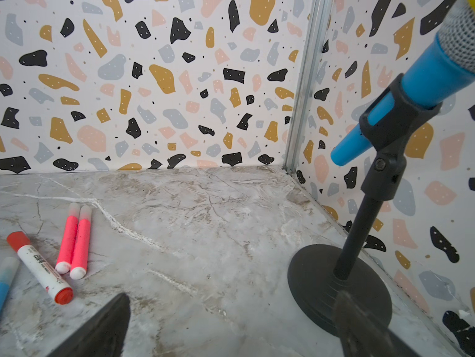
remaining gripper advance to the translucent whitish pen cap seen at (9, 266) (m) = 0.110
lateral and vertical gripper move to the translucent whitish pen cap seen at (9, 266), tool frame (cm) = left by 25.9, down by 9.8
